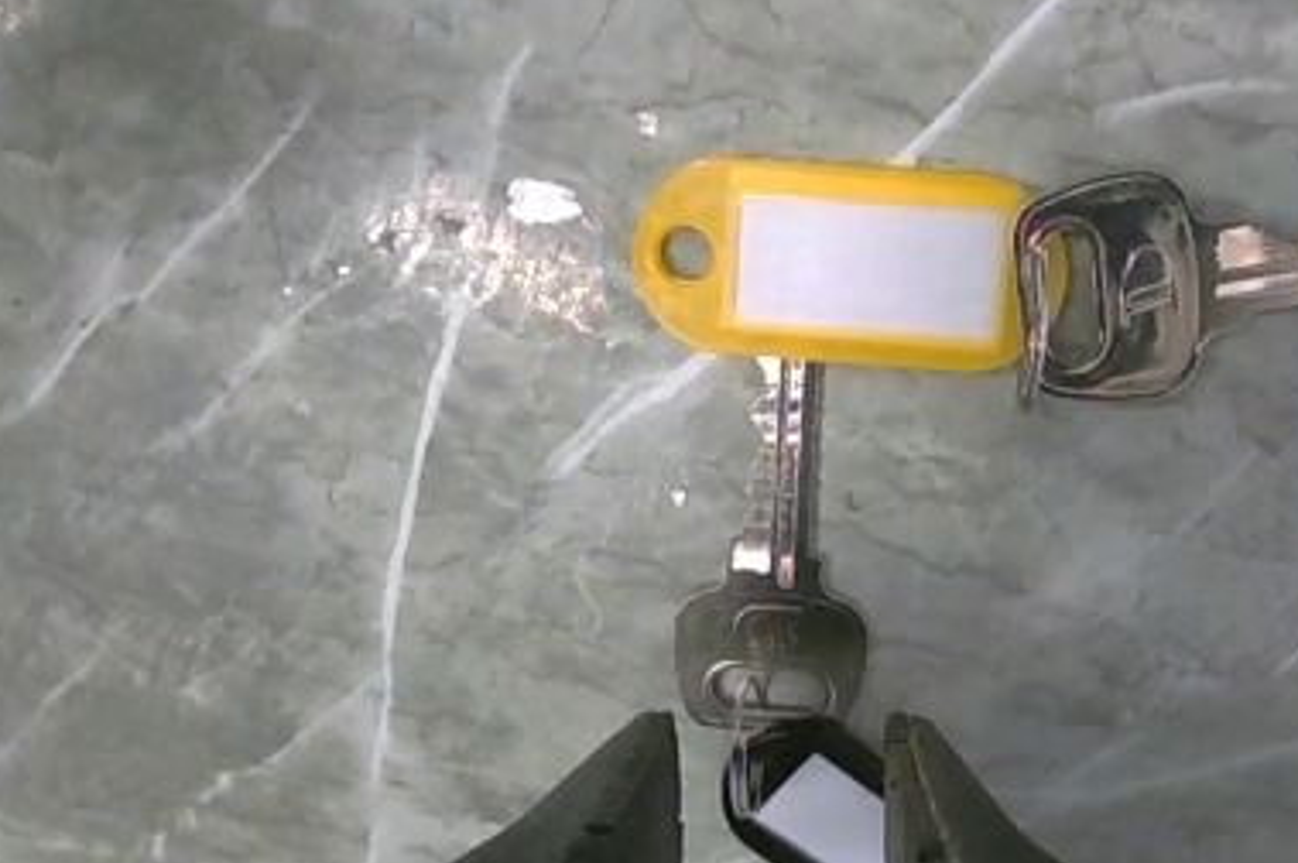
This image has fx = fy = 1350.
> Scanning the image like a line of English text, which would you come to first, the silver key at pixel x=1121, y=330 or the yellow tag at pixel x=803, y=261?
The yellow tag.
> If the silver key at pixel x=1121, y=330 and the yellow tag at pixel x=803, y=261 are sorted by x with reverse=True, which ends up last, the yellow tag at pixel x=803, y=261 or the silver key at pixel x=1121, y=330?
The yellow tag.
